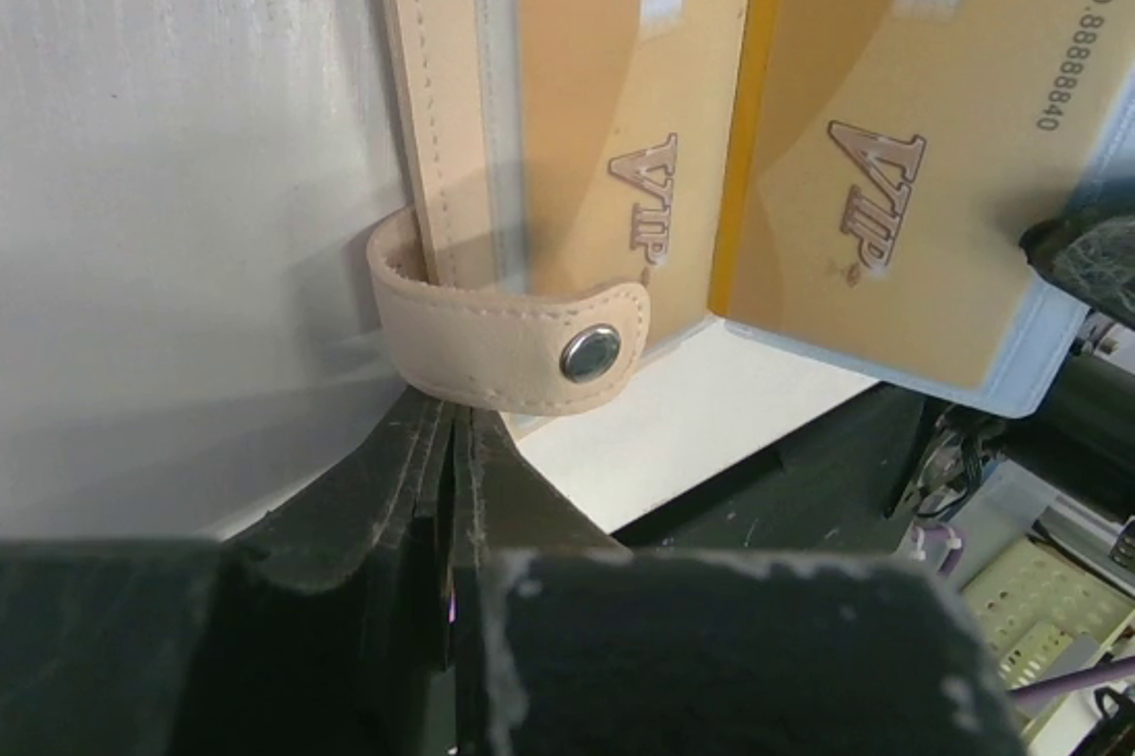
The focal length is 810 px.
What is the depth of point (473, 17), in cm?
11.0
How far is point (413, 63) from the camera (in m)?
0.110
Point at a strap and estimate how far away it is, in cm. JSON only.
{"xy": [475, 349], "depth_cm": 11.4}
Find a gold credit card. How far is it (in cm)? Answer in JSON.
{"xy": [939, 54], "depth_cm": 12.9}
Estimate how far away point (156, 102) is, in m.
0.096
